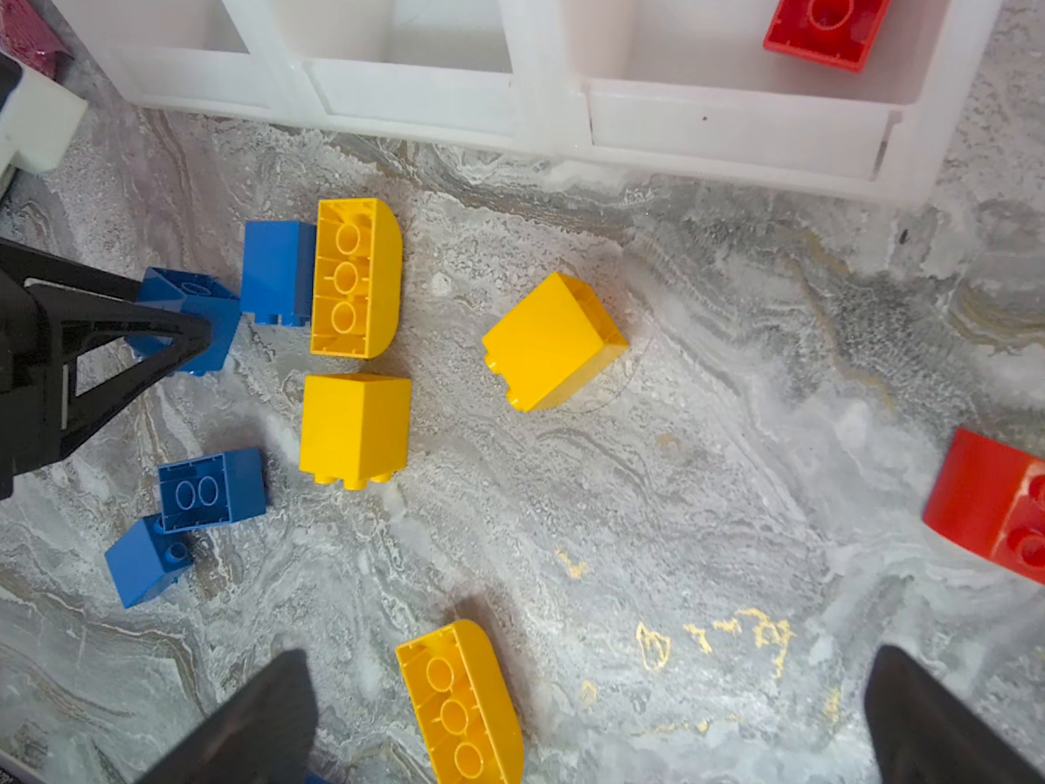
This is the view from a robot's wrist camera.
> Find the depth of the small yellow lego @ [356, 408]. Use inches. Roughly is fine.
about 10 inches
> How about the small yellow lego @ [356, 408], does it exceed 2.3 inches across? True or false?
false
